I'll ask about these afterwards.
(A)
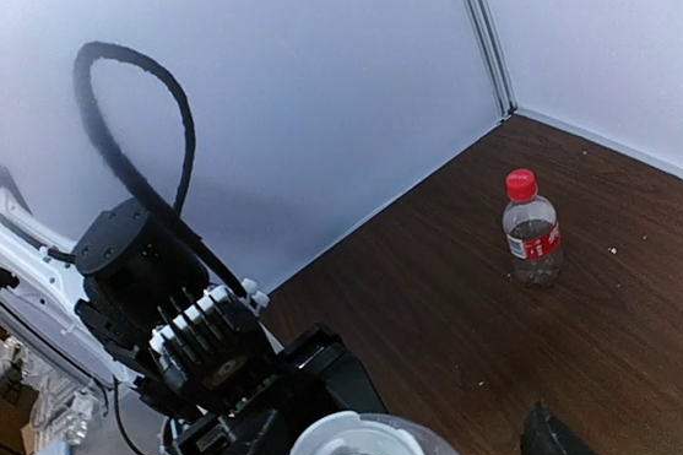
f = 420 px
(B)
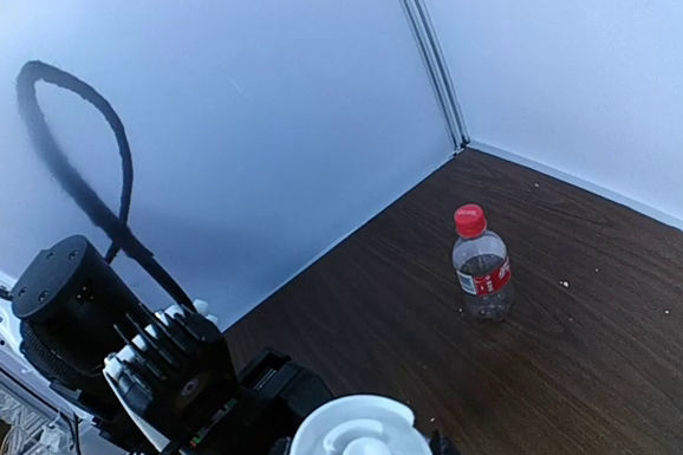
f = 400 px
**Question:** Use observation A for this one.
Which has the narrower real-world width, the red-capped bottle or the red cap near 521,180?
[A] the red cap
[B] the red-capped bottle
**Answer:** [A]

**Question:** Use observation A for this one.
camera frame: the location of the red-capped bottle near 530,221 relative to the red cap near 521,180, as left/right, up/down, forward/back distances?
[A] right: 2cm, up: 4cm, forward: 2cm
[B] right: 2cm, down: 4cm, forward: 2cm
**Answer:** [B]

